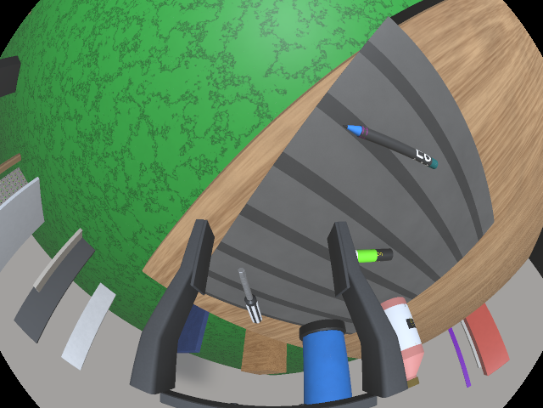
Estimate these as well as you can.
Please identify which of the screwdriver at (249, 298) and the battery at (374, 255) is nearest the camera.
battery

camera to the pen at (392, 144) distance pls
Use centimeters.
12.2

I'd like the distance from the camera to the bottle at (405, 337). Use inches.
7.5

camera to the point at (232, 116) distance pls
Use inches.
29.9

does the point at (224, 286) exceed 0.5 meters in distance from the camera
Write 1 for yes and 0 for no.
0

